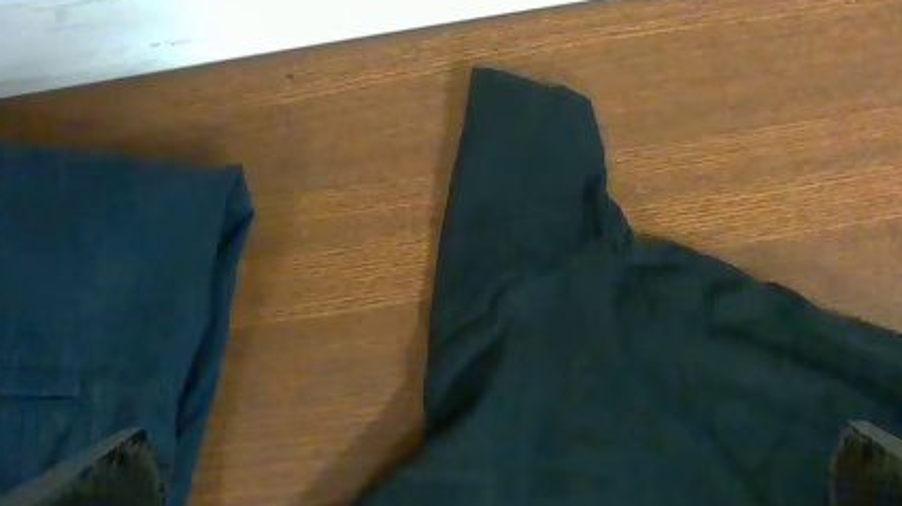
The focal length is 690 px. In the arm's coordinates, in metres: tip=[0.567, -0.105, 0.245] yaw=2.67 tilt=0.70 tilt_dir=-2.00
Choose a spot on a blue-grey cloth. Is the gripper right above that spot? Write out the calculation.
Blue-grey cloth: at (26, 262)
Where the gripper would land: (515, 409)
Error right in the picture ≈ -0.228 m
Error up in the picture ≈ 0.063 m
Picture right, in the arm's axes = (cos(yaw), sin(yaw)) = (cos(2.67), sin(2.67)) = (-0.891, 0.454)
Picture up, in the arm's axes = (-sin(yaw), cos(yaw)) = (-0.454, -0.891)
Move = error right * picture right + error up * picture up = -0.228 * (-0.891, 0.454) + 0.063 * (-0.454, -0.891) = (0.175, -0.160) m
Target = tip + move = (0.567, -0.105) + (0.175, -0.160) = (0.742, -0.265) m
Distance to move = sqrt(0.175^2 + (-0.160)^2) = 0.237 m
Lined up (within 0.02 m)? 0.237 >= 0.02, so no
